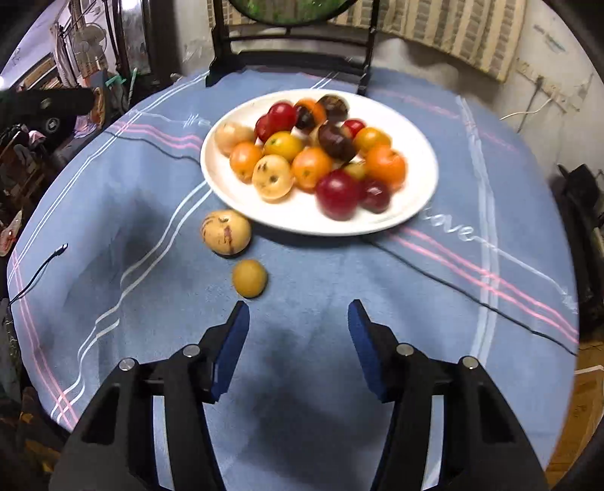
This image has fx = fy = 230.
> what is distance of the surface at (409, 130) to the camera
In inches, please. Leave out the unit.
9.3
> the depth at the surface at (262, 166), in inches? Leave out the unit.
7.3
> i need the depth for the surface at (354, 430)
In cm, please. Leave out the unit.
11.6
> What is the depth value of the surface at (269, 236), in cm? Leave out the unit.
19.6
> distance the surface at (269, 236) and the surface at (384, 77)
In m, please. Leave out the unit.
0.493
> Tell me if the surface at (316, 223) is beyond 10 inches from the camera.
no
